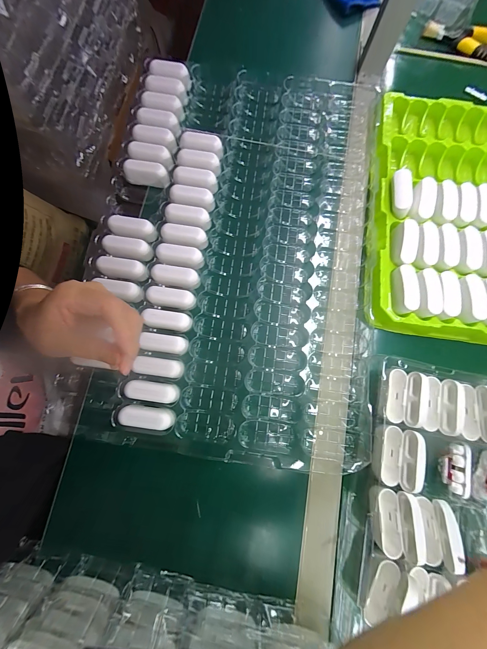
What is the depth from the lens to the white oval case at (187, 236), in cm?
33.8
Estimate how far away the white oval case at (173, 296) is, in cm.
32.8
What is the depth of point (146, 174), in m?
0.35
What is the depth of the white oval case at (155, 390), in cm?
30.5
